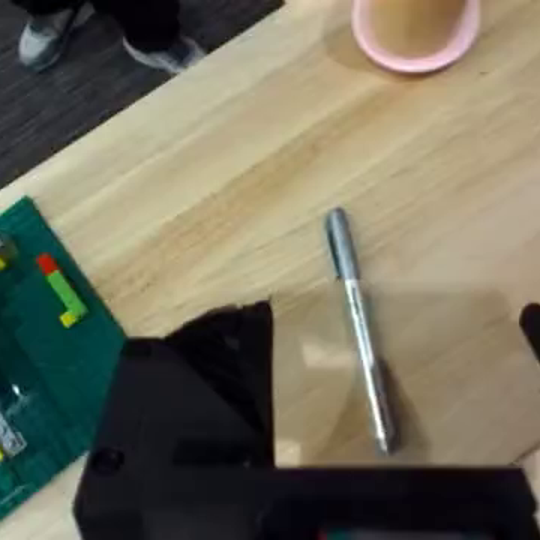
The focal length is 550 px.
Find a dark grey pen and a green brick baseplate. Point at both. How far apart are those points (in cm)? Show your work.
Dark grey pen: at (336, 222), depth ~ 32.6 cm
Green brick baseplate: at (50, 362), depth ~ 33.2 cm
Offset across the image ~ 19.3 cm
Depth offset = 33.2 - 32.6 = 0.6 cm
Straight-line distance = sqrt(offset across the image**2 + depth offset**2) = sqrt(19.3**2 + 0.6**2) = 19.3 cm
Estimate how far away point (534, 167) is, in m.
0.332
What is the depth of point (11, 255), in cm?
34.7
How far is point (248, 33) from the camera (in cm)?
37.5
